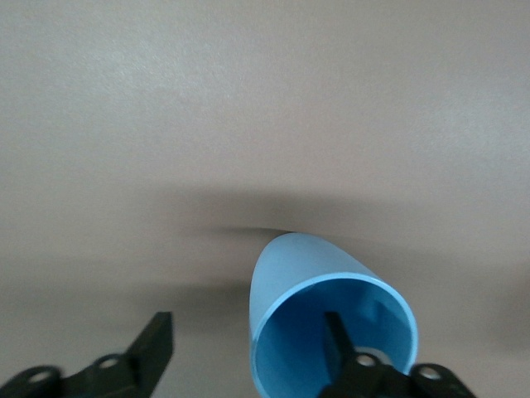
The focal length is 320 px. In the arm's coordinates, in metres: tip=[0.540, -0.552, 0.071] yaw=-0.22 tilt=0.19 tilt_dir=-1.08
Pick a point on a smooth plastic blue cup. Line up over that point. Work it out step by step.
Smooth plastic blue cup: pixel (291, 348)
Where the gripper would land: (247, 324)
Error right in the picture: about 0.028 m
Error up in the picture: about -0.035 m
Picture right, in the arm's axes = (cos(yaw), sin(yaw)) = (cos(-0.22), sin(-0.22)) = (0.976, -0.218)
Picture up, in the arm's axes = (-sin(yaw), cos(yaw)) = (0.218, 0.976)
Move = error right * picture right + error up * picture up = 0.028 * (0.976, -0.218) + (-0.035) * (0.218, 0.976) = (0.020, -0.040) m
Target = tip + move = (0.540, -0.552) + (0.020, -0.040) = (0.560, -0.592) m
Distance to move = sqrt(0.020^2 + (-0.040)^2) = 0.045 m
Already lined up (within 0.02 m)? 0.045 >= 0.02, so no
